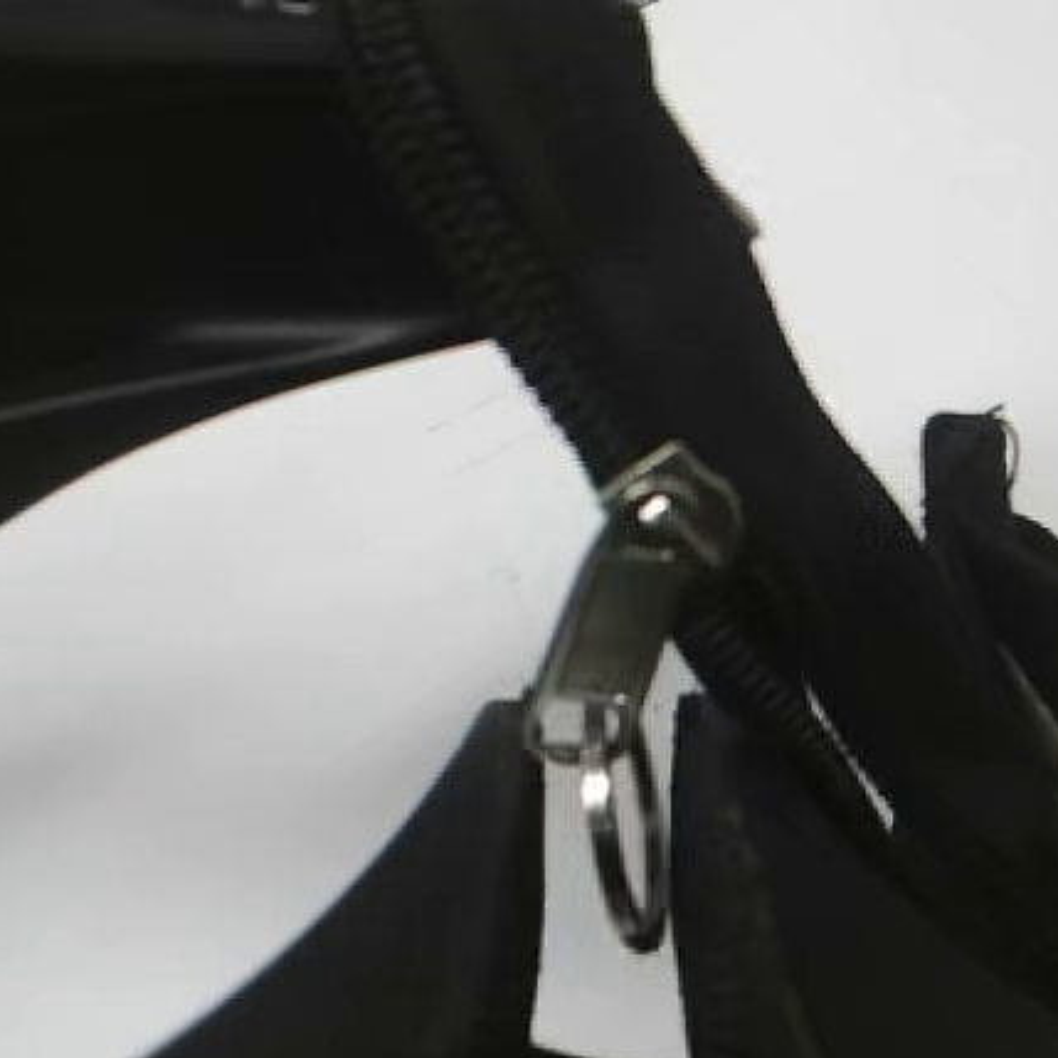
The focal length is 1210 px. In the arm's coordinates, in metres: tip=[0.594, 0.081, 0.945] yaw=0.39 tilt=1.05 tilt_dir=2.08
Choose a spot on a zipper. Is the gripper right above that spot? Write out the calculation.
Zipper: at (632, 605)
Spot straight below the gripper: (613, 801)
Gap right in the image ≈ 0.007 m
Gap up in the image ≈ 0.007 m
Image right, in the arm's axes = (cos(yaw), sin(yaw)) = (cos(0.39), sin(0.39)) = (0.925, 0.380)
Image up, in the arm's axes = (-sin(yaw), cos(yaw)) = (-0.380, 0.925)
Move = gap right × image right + gap up × image up = 0.007 × (0.925, 0.380) + 0.007 × (-0.380, 0.925) = (0.004, 0.009) m
Goal = tip + move = (0.594, 0.081) + (0.004, 0.009) = (0.598, 0.090) m
Length of the move = √(0.004² + 0.009²) = 0.010 m
Lined up (within 0.02 m)? 0.010 < 0.02, so yes
